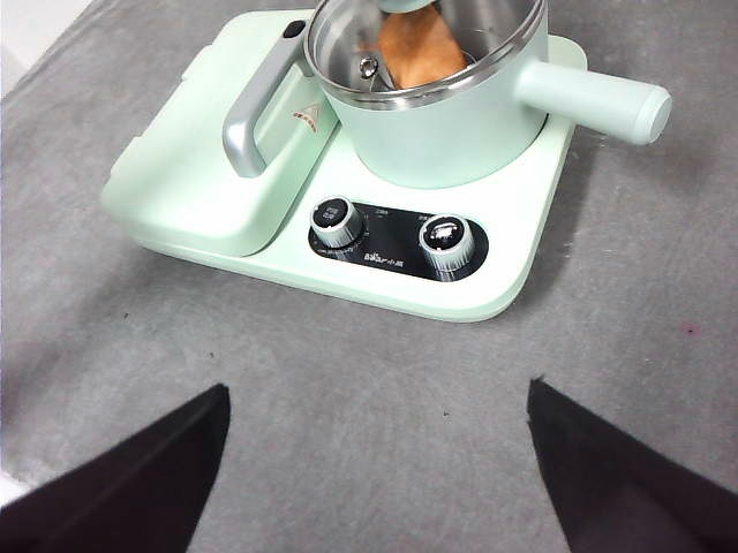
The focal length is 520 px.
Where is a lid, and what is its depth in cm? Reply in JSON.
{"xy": [490, 29], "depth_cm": 37.3}
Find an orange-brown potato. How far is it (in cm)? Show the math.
Position in the image: (421, 52)
Edges: (384, 60), (450, 31)
Span in the image = √((450 - 384)² + (60 - 31)²) = 72 px
True span ≈ 4.6 cm
Depth = focal length · true span / span in the image = 520 · 4.6 / 72 = 33.2 cm
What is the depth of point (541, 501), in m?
0.30
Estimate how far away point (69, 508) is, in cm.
7.3
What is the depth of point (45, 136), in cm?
69.4
